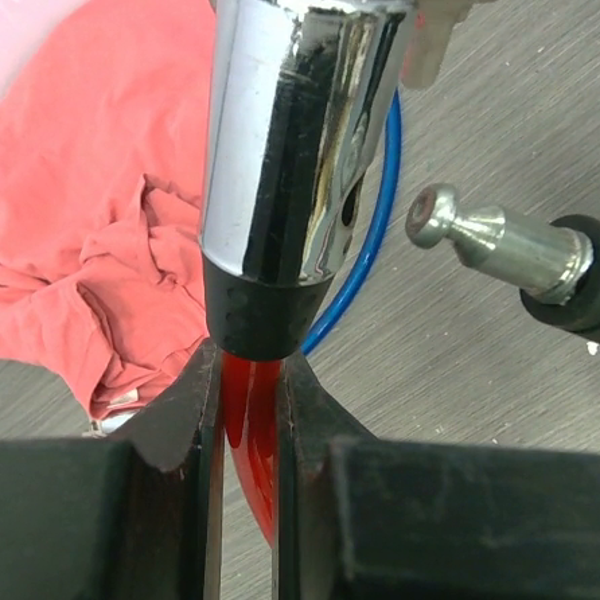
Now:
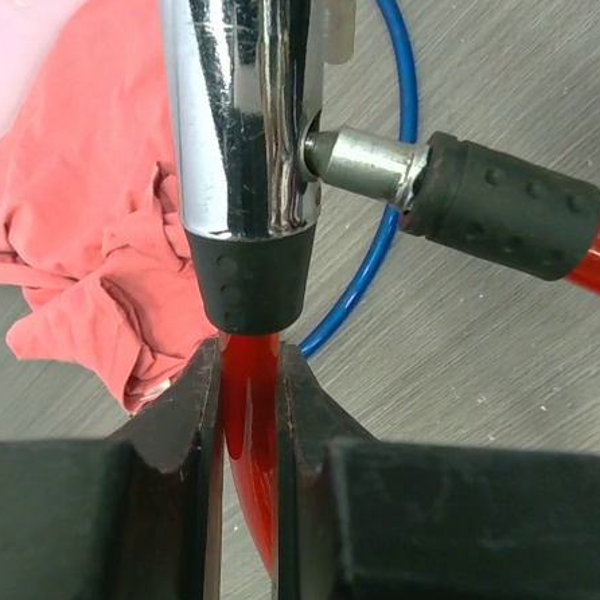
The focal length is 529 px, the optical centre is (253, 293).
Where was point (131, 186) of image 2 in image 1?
[113, 194]
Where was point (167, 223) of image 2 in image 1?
[152, 237]
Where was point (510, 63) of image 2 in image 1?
[487, 124]
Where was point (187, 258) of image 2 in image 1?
[167, 273]
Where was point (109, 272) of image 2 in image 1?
[85, 278]
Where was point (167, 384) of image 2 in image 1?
[135, 392]
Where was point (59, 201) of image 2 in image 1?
[36, 201]
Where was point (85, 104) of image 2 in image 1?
[71, 107]
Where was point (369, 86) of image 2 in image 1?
hidden
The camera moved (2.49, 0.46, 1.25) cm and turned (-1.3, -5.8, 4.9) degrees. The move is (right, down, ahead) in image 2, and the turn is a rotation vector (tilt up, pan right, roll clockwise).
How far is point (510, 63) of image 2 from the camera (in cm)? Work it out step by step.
Same point in image 1: (487, 124)
Lens distortion: small
Without the rotation = (487, 124) rotated by (1.3, 5.8, -4.9) degrees = (539, 79)
Parallax in x = 539 - 510 = 29 px
Pixels from centre = 539 - 253 = 286 px
Depth = (focal length * move right - pixels from centre * move ahead) / parallax = (529 * 2.49 - 286 * 1.25) / 29 = (1317.21 - 357.5) / 29 = 959.71 / 29 = 33.1 cm
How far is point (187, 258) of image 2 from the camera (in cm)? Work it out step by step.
Same point in image 1: (167, 273)
Lens distortion: small
Without the rotation = (167, 273) rotated by (1.3, 5.8, -4.9) degrees = (219, 266)
Parallax in x = 219 - 187 = 32 px
Pixels from centre = 219 - 253 = -34 px
Depth = (focal length * move right - pixels from centre * move ahead) / parallax = (529 * 2.49 - (-34) * 1.25) / 32 = (1317.21 - (-42.5)) / 32 = 1359.71 / 32 = 42.5 cm
